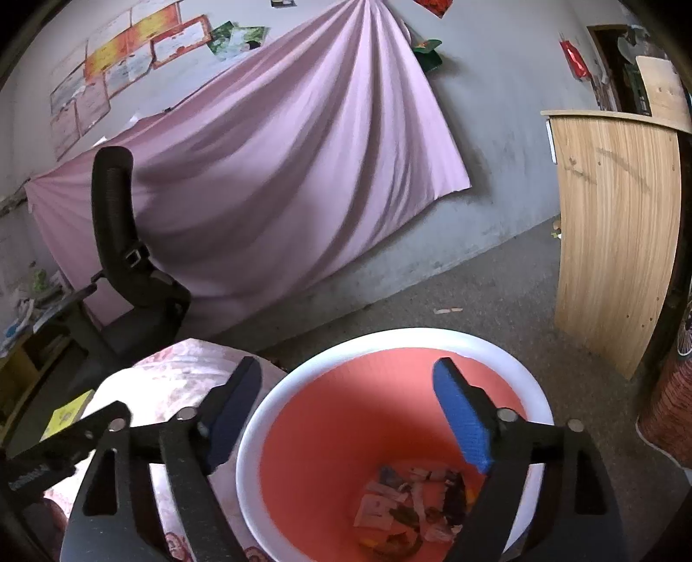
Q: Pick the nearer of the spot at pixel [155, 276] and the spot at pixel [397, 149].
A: spot at pixel [155, 276]
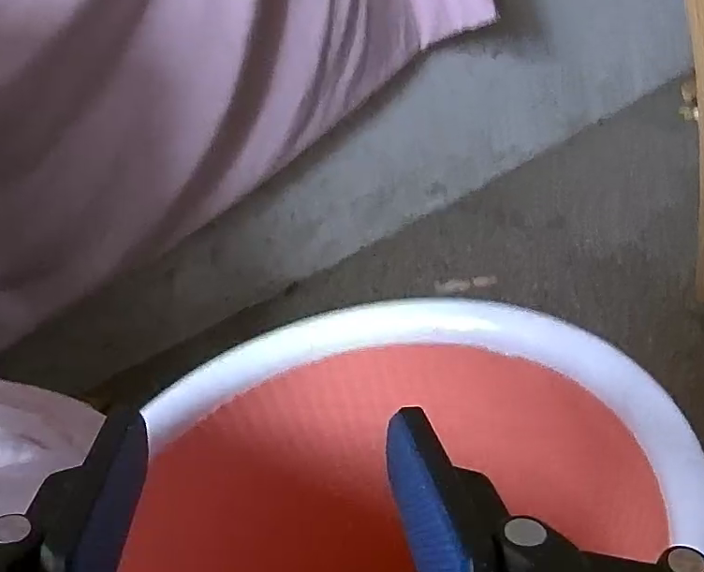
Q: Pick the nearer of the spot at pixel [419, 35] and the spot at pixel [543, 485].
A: spot at pixel [543, 485]
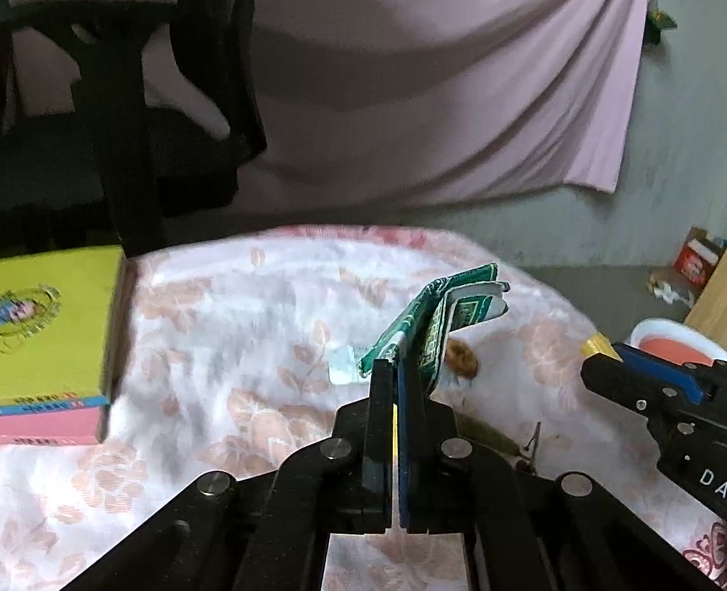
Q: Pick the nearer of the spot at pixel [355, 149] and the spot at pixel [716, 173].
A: spot at pixel [355, 149]
